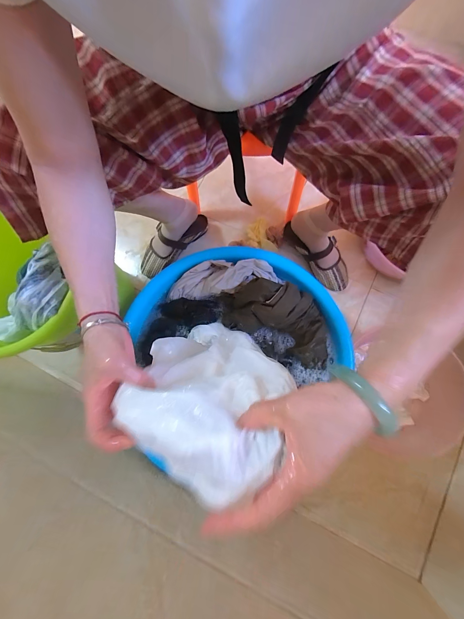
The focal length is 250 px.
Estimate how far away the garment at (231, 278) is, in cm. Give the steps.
Edges: (167, 295), (276, 273)
True span ≈ 24.5 cm
Apparent span = √((276 − 167)² + (295 − 273)²) = 111 px
Depth = focal length × true span / apparent span = 250 × 24.5 / 111 = 55.2 cm
